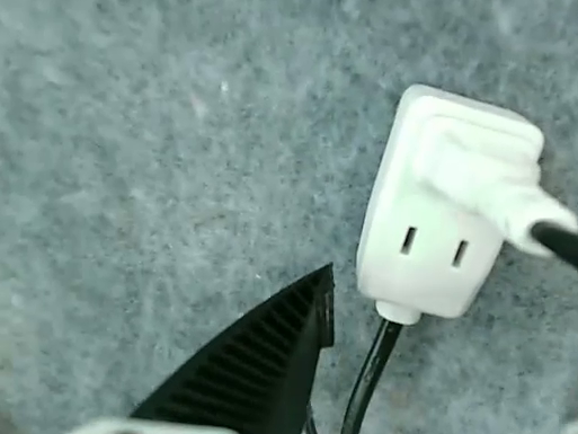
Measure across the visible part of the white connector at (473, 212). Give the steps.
True size: about 4.8 cm
Opposite edges: (444, 316), (503, 110)
Size in the image = sqrt((503 - 444)^2 + (316 - 110)^2) = 214 px
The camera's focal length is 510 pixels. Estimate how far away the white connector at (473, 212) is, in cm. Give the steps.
Depth = focal length * true size / size in the image = 510 * 4.8 / 214 = 11.4 cm
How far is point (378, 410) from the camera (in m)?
0.16
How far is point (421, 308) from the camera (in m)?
0.12
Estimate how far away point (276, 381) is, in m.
0.09
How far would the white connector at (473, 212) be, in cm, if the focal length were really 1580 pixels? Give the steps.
Depth = focal length * true size / size in the image = 1580 * 4.8 / 214 = 35.4 cm
